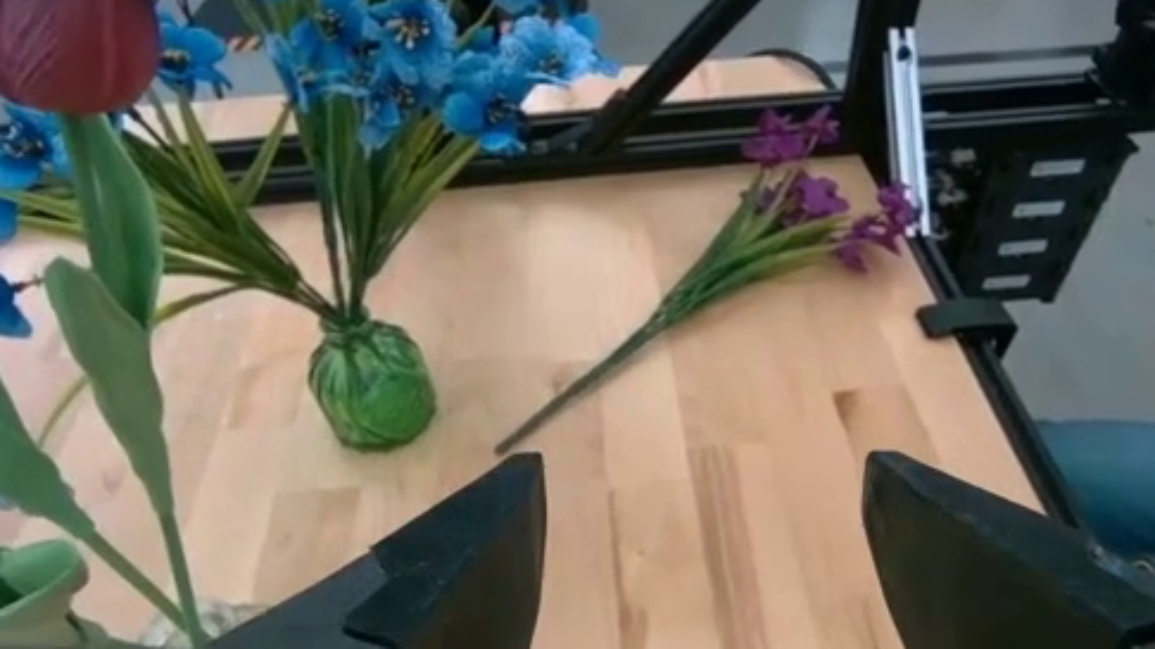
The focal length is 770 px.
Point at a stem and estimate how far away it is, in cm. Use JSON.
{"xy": [652, 331], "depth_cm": 50.5}
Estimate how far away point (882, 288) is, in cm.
53.1
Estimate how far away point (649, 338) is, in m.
0.504
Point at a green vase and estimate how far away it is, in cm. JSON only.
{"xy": [371, 381], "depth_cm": 42.4}
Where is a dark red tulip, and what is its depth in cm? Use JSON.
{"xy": [53, 17], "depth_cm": 14.2}
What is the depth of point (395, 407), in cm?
43.5
